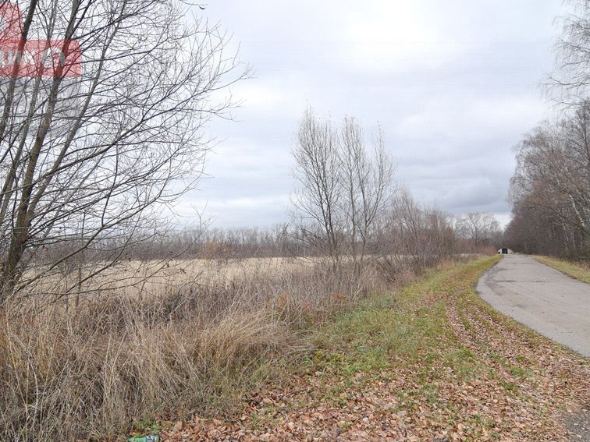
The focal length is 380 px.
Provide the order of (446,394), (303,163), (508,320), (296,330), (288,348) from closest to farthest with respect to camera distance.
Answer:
(446,394) < (288,348) < (296,330) < (508,320) < (303,163)

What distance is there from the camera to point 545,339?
7.68 metres

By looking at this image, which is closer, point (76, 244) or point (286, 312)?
point (76, 244)

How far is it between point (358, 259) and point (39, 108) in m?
13.1

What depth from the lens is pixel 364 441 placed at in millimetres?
3809

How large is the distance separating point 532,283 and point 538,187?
73.5ft

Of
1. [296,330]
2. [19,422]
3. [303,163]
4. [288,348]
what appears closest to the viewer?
[19,422]

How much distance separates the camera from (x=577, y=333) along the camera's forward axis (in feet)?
26.7

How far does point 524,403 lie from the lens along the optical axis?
4.77 meters

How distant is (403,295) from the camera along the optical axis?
530 inches

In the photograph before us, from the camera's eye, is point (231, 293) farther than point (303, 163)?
No

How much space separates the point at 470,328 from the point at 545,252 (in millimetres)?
60948

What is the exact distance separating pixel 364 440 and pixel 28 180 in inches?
203

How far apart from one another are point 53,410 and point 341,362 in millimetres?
3974

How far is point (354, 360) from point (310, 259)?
6927 millimetres

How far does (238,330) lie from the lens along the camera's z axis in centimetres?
568

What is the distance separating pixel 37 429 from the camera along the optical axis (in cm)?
353

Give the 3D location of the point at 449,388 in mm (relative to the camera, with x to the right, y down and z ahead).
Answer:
(2063, 2249, 5128)

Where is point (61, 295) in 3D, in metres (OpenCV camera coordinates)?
(-3.13, 1.00, 4.88)

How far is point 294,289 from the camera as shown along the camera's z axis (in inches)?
341

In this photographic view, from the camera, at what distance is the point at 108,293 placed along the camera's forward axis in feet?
18.5

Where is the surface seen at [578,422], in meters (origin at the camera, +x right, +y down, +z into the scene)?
(3.17, 2.26, 4.36)

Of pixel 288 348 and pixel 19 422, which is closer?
pixel 19 422
